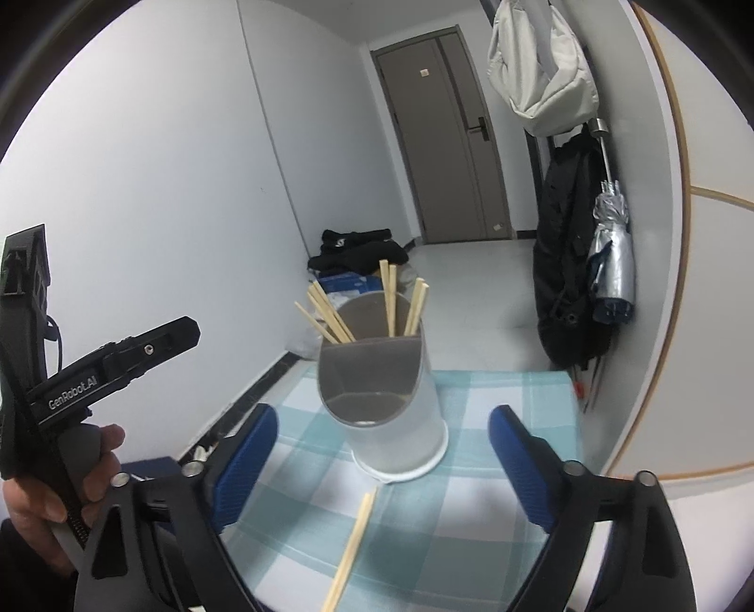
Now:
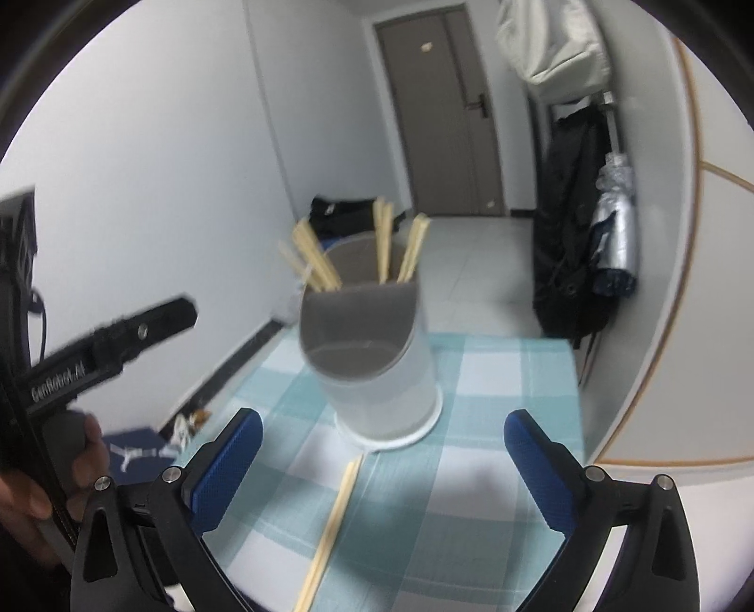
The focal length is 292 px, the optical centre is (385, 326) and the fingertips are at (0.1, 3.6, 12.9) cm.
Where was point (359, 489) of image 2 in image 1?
[375, 517]
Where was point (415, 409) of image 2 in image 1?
[424, 444]
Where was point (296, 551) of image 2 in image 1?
[318, 571]
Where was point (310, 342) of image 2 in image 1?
[328, 392]
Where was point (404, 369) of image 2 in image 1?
[413, 411]
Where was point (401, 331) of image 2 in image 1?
[409, 380]
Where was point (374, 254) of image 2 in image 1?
[383, 309]
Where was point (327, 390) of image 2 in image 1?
[344, 430]
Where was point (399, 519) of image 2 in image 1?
[410, 542]
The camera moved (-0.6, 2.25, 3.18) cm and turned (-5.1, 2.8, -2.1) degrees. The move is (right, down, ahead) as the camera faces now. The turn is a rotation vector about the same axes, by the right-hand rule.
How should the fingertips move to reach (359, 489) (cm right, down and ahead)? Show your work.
Same point in image 1: (375, 517)
Lens distortion: too large to triangulate
Estimated depth ≈ 23.9 cm
Right of the camera ≈ -2.4 cm
Down from the camera ≈ 15.1 cm
From the fingertips = (right, down, depth) - fingertips = (-2.4, 15.1, 23.9) - (0.1, 3.6, 12.9) = (-2.5, 11.5, 11.0) cm
Is that point where the fingertips would close? no
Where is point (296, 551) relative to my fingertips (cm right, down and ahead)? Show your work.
Same point in image 1: (318, 571)
Lens distortion: too large to triangulate
Estimated depth ≈ 18.8 cm
Right of the camera ≈ -7.7 cm
Down from the camera ≈ 19.6 cm
From the fingertips = (right, down, depth) - fingertips = (-7.7, 19.6, 18.8) - (0.1, 3.6, 12.9) = (-7.8, 16.0, 5.9) cm
Is that point where the fingertips would close? no
